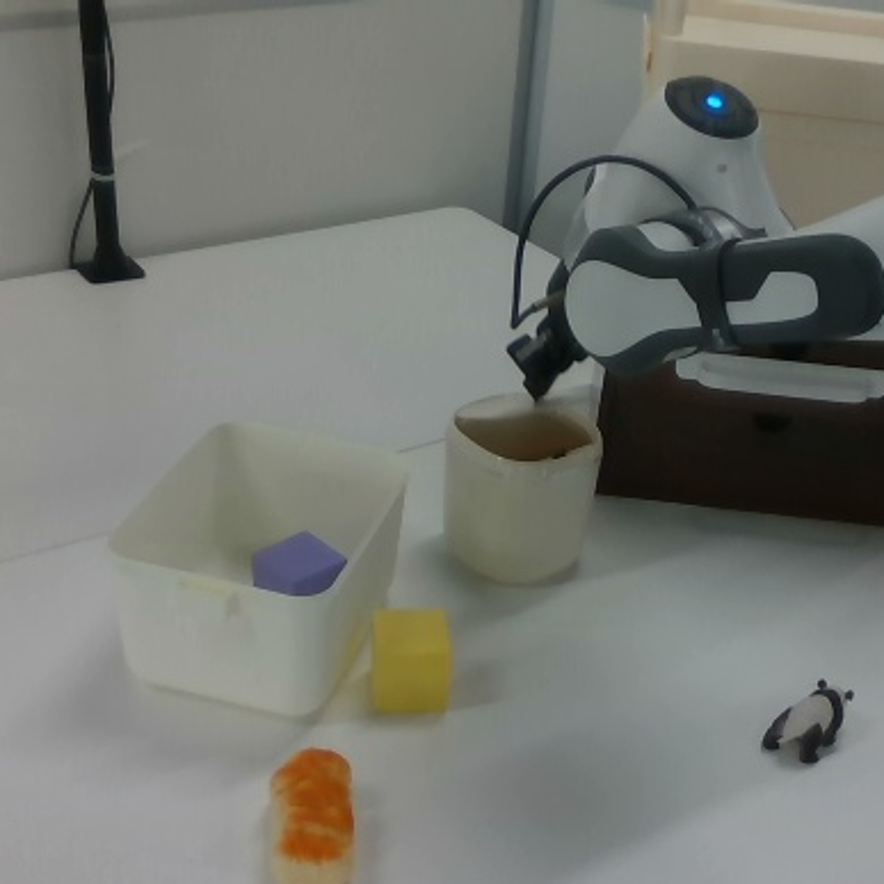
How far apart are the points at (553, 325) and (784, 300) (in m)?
0.34
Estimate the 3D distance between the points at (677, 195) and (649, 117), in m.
0.06
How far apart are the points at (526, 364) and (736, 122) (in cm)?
28.0
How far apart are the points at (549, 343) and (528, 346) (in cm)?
1.8
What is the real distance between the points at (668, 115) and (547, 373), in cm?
30.9
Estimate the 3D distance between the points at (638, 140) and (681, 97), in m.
0.04
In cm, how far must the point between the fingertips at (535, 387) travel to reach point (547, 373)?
4.9
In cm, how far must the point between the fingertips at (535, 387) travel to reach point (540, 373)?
6.8
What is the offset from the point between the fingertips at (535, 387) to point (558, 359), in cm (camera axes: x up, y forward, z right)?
1.5, -7.3, 1.7
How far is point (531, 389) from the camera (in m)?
1.24
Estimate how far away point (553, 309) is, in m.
1.13
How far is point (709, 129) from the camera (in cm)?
94.3
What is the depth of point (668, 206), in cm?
98.9
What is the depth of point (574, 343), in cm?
116.2
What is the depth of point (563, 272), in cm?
110.9
